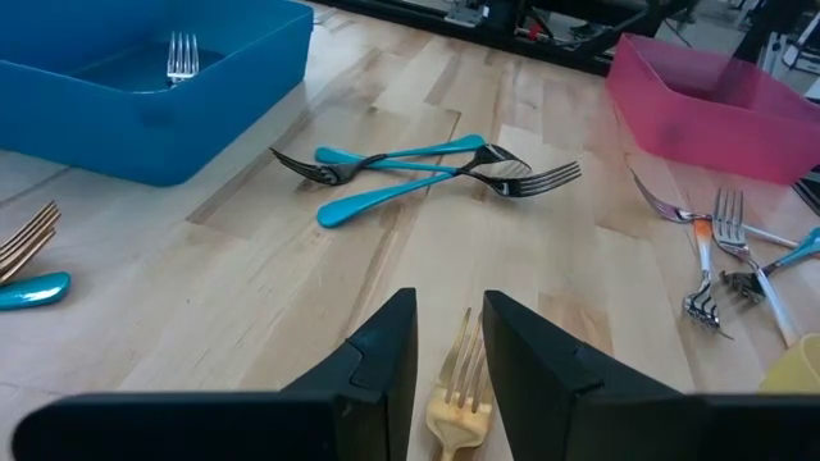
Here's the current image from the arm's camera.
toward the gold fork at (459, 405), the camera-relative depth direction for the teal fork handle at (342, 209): closer
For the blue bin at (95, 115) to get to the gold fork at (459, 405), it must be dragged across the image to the right.
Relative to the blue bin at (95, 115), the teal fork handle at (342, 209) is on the right in the image.
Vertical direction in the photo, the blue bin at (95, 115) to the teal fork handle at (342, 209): down.
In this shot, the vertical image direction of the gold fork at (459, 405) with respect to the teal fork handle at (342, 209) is down.
